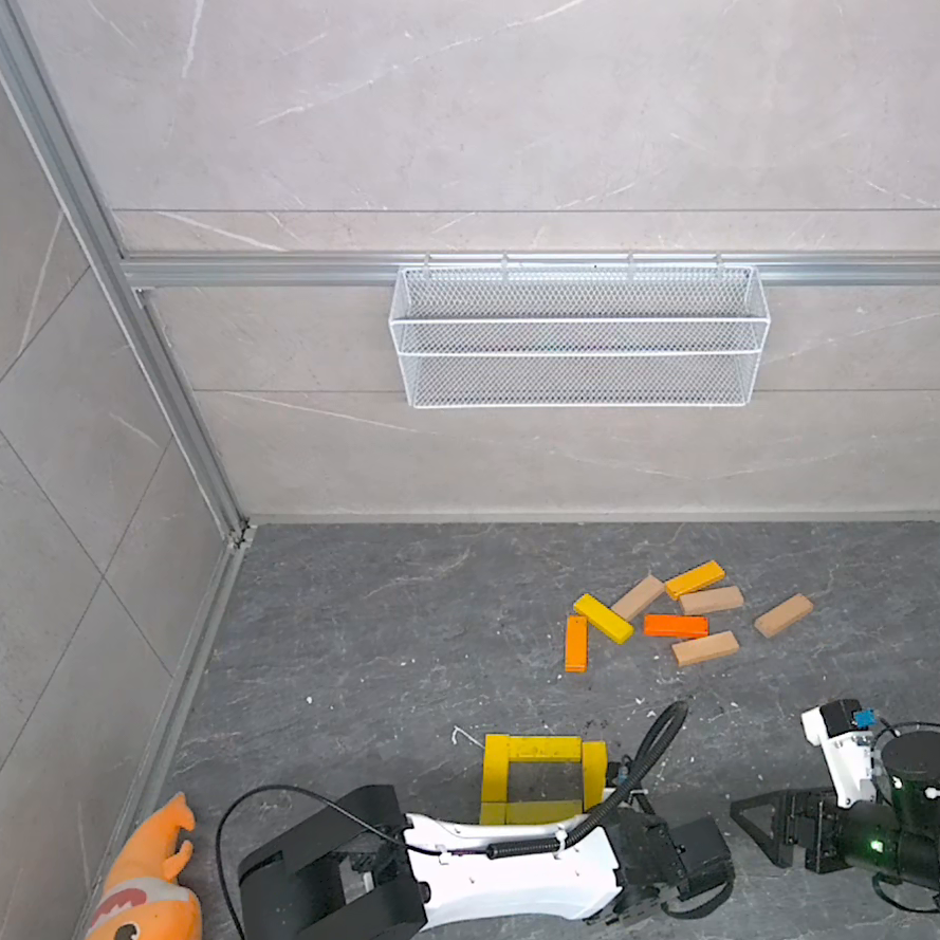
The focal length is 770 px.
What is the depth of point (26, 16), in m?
0.753
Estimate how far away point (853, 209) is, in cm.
89.5
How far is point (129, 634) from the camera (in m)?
0.996
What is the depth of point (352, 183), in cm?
87.2
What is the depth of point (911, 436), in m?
1.149
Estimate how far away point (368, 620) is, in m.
1.109
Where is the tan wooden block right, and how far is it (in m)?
(774, 620), 1.099 m
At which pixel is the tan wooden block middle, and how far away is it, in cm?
(729, 597), 112.8 cm
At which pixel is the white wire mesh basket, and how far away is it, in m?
(461, 347), 0.898 m
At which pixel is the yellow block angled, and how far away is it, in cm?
(598, 614), 110.3 cm
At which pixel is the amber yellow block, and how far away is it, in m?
(710, 572), 1.154 m
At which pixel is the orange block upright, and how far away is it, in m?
(576, 627), 1.084 m
